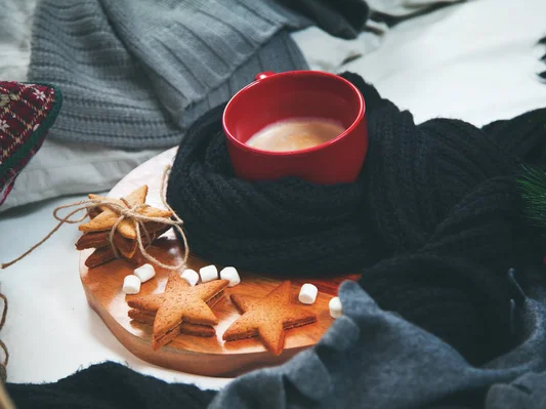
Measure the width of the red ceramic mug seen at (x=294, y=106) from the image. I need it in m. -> 0.113 m, roughly.
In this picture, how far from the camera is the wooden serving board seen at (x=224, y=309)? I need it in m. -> Roughly 0.694 m.
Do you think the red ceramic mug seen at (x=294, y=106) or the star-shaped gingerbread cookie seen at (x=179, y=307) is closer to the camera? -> Pretty sure it's the star-shaped gingerbread cookie.
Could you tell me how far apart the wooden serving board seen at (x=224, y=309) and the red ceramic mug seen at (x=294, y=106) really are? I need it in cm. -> Approximately 18.5 cm.
